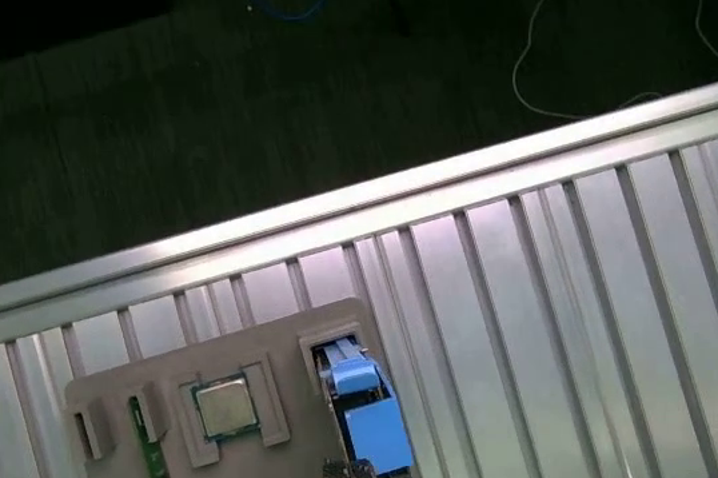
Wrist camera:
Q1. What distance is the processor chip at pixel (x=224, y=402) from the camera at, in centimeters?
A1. 33.4cm

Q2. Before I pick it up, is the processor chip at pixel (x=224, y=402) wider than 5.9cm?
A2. no

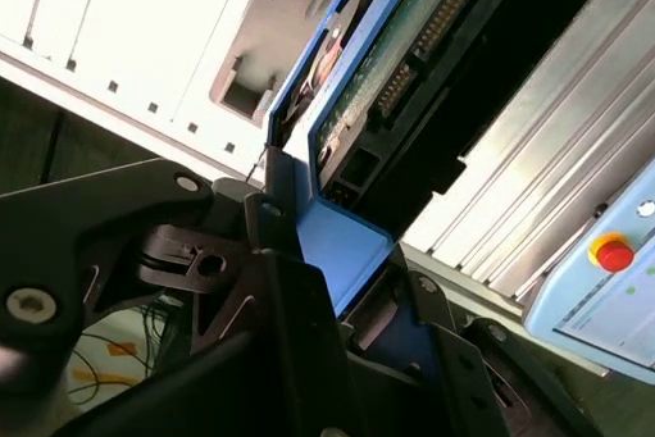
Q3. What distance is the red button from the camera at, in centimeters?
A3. 46.8cm

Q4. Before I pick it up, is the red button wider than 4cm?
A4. no

